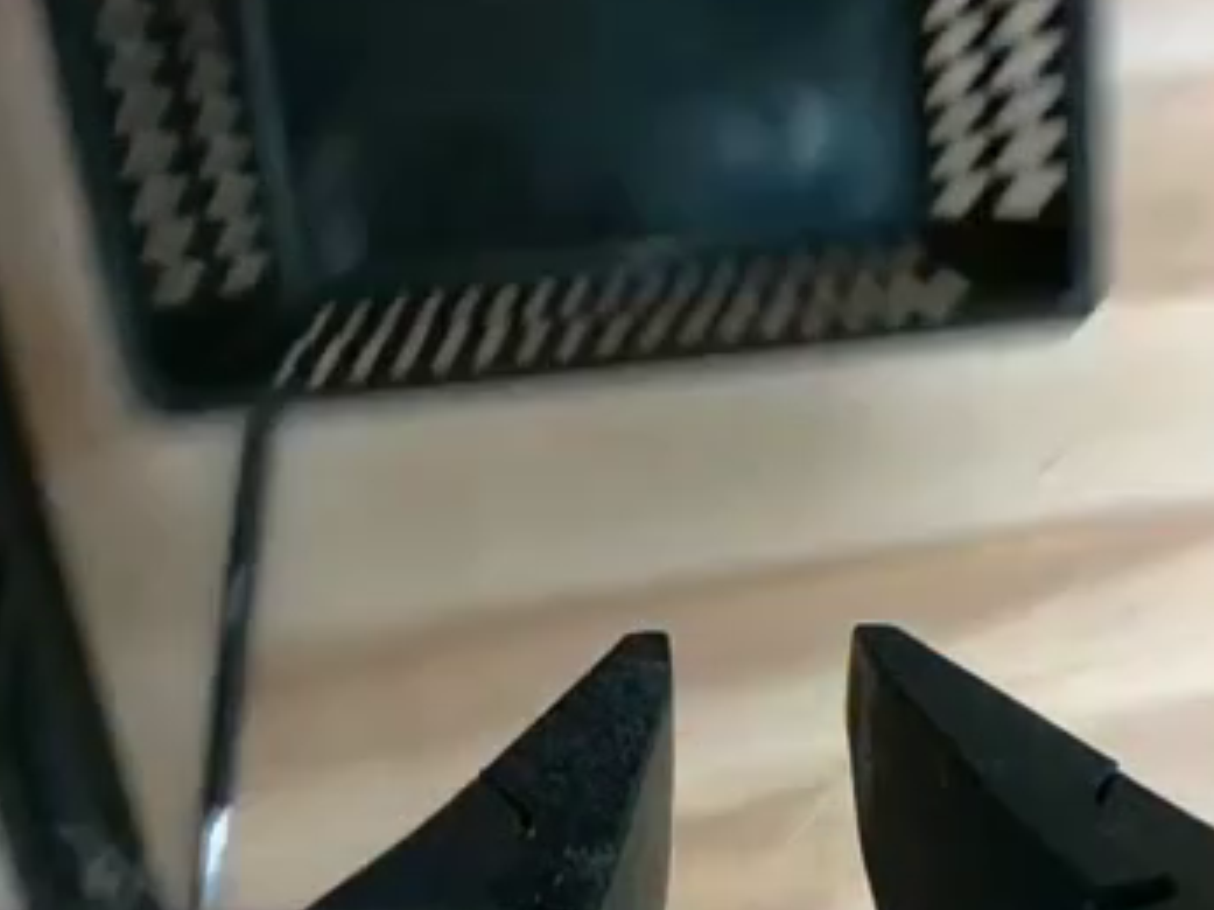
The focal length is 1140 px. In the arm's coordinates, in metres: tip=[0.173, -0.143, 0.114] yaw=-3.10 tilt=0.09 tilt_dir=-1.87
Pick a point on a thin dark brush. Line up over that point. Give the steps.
Thin dark brush: at (229, 624)
Going straight down, the gripper lands at: (690, 403)
Gap right in the image ≈ -0.099 m
Gap up in the image ≈ -0.046 m
Image right, in the arm's axes = (cos(yaw), sin(yaw)) = (cos(-3.10), sin(-3.10)) = (-0.999, -0.042)
Image up, in the arm's axes = (-sin(yaw), cos(yaw)) = (0.042, -0.999)
Move = gap right · image right + gap up · image up = -0.099 · (-0.999, -0.042) + (-0.046) · (0.042, -0.999) = (0.097, 0.050) m
Target = tip + move = (0.173, -0.143) + (0.097, 0.050) = (0.270, -0.093) m
Length of the move = √(0.097² + 0.050²) = 0.109 m
Lined up before the move (within 0.02 m)? 0.109 ≥ 0.02, so no
